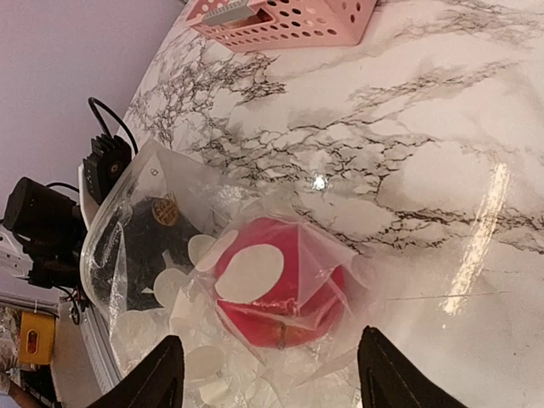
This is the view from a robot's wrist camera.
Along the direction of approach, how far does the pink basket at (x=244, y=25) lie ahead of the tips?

24.9 centimetres

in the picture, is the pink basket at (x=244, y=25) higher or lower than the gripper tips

Higher

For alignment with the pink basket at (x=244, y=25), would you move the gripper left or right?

Left

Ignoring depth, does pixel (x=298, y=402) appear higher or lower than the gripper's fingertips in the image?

Lower

